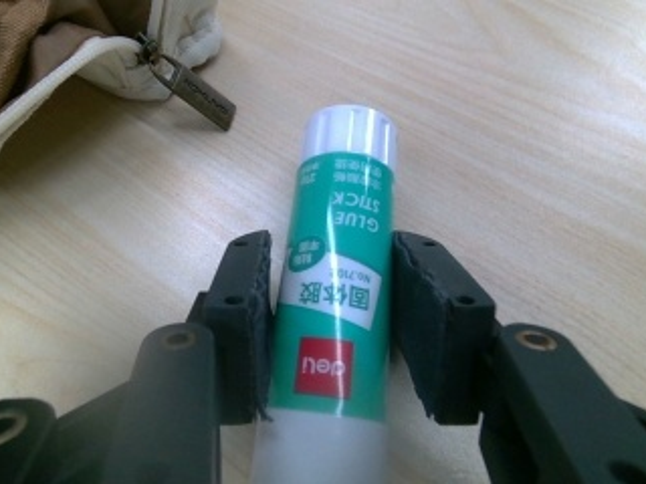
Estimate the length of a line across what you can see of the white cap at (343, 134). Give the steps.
Real size ≈ 2.2 cm
Opposite edges: (306, 130), (395, 140)
Size in the image = √((395 − 306)² + (140 − 130)²) = 90 px
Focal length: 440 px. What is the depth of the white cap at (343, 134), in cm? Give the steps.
Distance = focal length × real size / size in the image = 440 × 2.2 / 90 = 10.8 cm
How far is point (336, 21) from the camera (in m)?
0.157
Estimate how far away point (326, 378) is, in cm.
7.9
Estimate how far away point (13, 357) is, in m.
0.109
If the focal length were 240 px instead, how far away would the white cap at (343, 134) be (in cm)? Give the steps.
Distance = focal length × real size / size in the image = 240 × 2.2 / 90 = 5.9 cm
